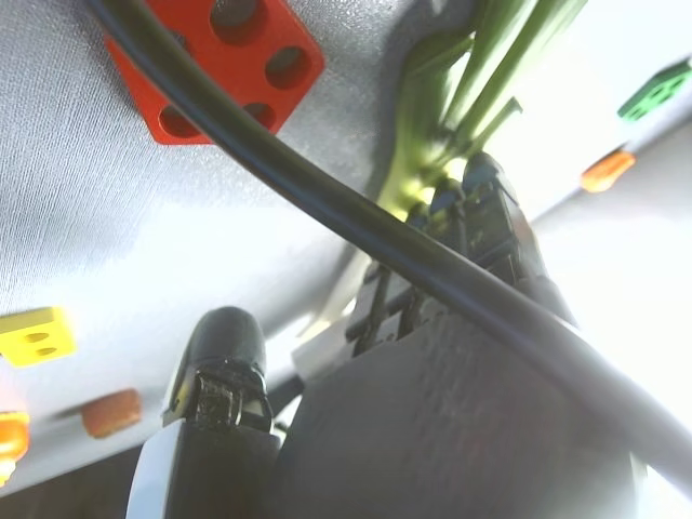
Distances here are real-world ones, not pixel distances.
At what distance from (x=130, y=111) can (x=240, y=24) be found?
3.8 centimetres

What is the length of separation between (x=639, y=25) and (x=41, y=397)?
0.425 m

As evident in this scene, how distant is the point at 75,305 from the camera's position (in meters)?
0.160

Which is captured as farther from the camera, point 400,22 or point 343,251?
point 343,251

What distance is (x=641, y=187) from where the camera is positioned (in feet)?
1.604

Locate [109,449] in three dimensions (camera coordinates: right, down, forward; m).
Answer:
(-0.412, 0.289, 0.554)

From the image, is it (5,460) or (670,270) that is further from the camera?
(670,270)

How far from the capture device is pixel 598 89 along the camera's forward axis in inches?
8.86

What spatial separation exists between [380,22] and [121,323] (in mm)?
199

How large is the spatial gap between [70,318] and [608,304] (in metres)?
0.611

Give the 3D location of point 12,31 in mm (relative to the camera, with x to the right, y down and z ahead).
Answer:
(-71, -48, 67)

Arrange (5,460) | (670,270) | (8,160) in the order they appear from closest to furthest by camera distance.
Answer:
1. (8,160)
2. (5,460)
3. (670,270)

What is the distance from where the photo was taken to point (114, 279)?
0.158 meters

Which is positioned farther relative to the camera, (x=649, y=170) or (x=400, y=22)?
(x=649, y=170)

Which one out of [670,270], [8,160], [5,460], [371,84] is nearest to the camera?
[8,160]

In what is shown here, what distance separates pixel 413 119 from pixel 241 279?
14.7 cm

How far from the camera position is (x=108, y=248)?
138 millimetres

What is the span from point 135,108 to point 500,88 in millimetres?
116

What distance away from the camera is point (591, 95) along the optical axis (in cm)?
23.0

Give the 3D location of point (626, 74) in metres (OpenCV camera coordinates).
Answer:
(0.168, -0.126, 0.223)

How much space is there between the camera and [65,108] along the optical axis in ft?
0.279

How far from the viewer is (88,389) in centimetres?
26.5

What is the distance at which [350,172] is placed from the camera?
16.9 cm
